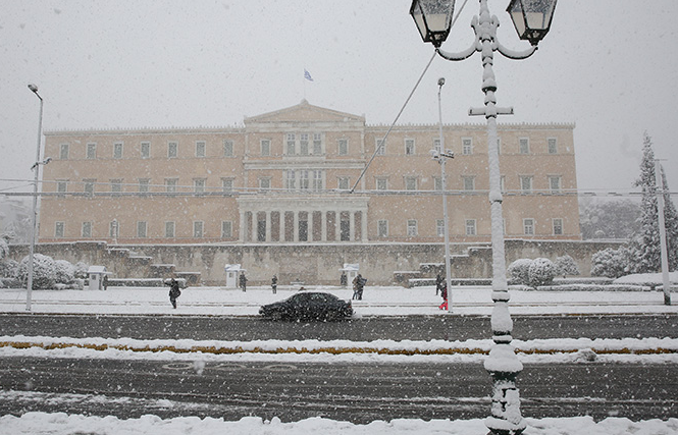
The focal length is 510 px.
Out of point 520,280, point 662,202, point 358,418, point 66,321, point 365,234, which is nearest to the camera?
point 358,418

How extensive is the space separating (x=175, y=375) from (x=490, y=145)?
751 cm

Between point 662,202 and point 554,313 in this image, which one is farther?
point 662,202

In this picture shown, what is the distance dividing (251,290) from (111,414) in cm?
3087

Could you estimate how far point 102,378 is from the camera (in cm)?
969

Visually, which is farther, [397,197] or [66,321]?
[397,197]

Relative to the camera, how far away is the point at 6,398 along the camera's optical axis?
8.03m

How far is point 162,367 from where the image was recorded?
10927 millimetres

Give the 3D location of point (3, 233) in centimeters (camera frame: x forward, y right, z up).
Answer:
(4994, -3406, -166)

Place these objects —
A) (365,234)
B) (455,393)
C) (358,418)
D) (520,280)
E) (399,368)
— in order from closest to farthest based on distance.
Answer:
(358,418) < (455,393) < (399,368) < (520,280) < (365,234)

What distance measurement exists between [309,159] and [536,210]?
24418 millimetres

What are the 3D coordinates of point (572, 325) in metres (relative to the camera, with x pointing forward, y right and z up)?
(18.66, 8.36, -3.87)

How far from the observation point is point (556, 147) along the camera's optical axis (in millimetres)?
54788

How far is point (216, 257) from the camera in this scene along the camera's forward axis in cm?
4435

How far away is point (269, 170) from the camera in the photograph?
5322cm

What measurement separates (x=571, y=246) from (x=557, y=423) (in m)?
42.8

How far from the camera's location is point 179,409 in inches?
298

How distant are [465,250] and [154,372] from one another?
138ft

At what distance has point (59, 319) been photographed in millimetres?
20594

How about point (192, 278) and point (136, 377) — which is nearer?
point (136, 377)

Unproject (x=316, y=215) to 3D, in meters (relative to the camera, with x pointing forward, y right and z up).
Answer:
(52.67, -2.37, 0.22)

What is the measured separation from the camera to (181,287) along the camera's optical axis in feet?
131

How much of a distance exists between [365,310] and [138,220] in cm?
3653
